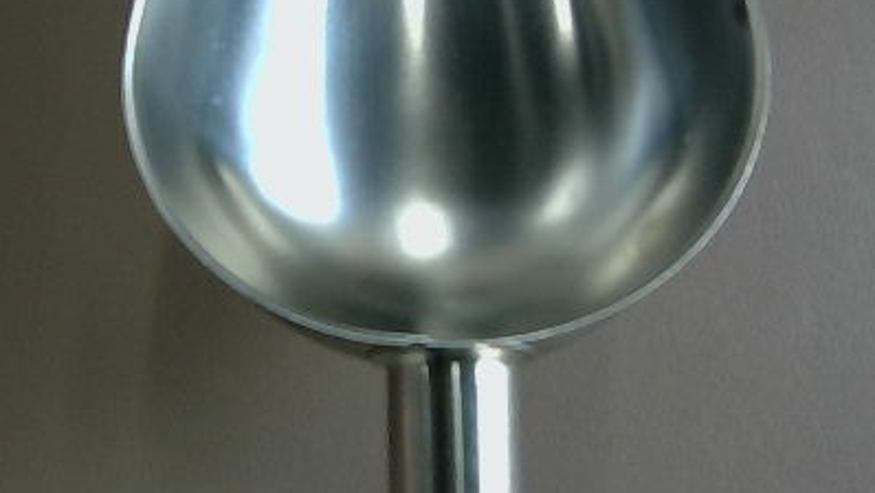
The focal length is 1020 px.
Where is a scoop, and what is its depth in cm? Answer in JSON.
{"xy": [447, 56], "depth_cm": 16.8}
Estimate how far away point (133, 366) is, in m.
0.214
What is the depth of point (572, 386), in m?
0.213
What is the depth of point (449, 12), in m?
0.171
